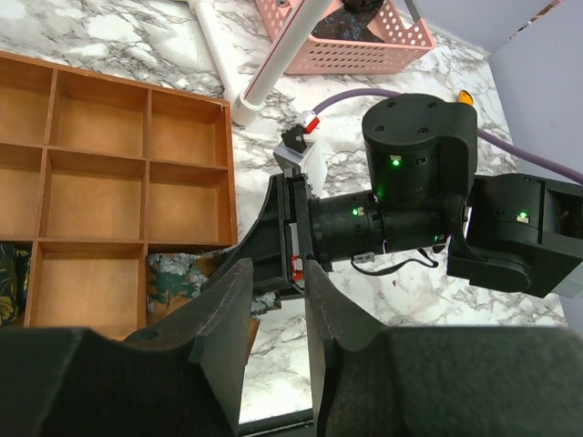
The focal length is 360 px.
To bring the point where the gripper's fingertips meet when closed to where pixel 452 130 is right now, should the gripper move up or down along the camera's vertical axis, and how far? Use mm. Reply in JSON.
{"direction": "up", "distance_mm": 74}

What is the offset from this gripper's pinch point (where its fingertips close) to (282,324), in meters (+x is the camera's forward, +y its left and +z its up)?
(0.269, 0.007, -0.100)

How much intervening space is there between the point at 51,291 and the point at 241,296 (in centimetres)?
28.8

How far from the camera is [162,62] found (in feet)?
1.455

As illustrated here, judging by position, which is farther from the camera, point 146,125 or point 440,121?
point 146,125

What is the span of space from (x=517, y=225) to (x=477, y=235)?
2.5cm

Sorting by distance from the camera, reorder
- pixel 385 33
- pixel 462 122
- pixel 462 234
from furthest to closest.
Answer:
pixel 385 33 > pixel 462 234 > pixel 462 122

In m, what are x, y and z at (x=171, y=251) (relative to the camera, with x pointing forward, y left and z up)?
(0.354, 0.122, -0.029)

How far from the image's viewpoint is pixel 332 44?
1.613ft

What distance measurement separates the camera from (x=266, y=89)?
0.407 metres

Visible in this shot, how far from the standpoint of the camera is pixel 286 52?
0.356 metres

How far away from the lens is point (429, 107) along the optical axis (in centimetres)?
23.1

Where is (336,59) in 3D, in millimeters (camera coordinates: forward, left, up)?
(543, -64, 250)

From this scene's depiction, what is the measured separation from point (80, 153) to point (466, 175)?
323 mm

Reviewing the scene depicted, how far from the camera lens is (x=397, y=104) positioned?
0.800 ft

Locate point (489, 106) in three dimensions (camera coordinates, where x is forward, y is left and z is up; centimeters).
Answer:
(82.7, -45.6, 27.1)

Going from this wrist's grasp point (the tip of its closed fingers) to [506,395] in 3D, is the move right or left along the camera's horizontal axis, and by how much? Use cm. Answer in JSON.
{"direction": "right", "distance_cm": 2.4}

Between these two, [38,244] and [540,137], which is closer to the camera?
[38,244]

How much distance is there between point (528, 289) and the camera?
0.255m

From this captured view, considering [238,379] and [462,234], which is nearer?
[238,379]

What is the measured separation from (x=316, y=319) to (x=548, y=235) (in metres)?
0.217

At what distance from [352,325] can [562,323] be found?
0.832 meters

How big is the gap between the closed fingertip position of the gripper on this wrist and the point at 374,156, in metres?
0.122

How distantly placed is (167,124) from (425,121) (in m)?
0.306

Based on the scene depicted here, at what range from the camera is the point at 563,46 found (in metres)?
0.775

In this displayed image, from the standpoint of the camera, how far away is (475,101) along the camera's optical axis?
0.801 m

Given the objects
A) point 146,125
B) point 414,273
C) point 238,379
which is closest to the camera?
point 238,379
